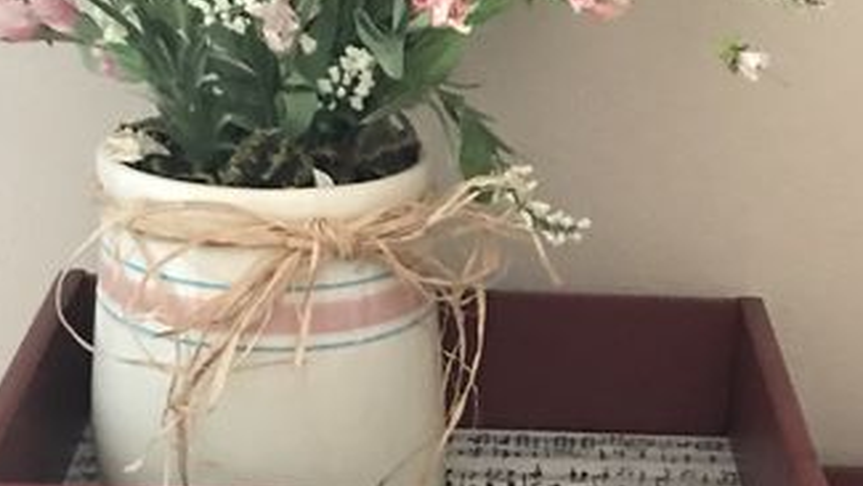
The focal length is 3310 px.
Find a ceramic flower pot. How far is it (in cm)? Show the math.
Pixel: (280, 373)
Edges: (96, 282), (442, 428)
Size in the image = sqrt((442 - 96)^2 + (428 - 282)^2) = 376 px
Real size ≈ 13.9 cm
Depth = focal length * real size / size in the image = 3310 * 13.9 / 376 = 122.4 cm
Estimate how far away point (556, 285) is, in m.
1.452
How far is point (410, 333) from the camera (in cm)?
123.9
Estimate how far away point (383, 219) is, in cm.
120.5
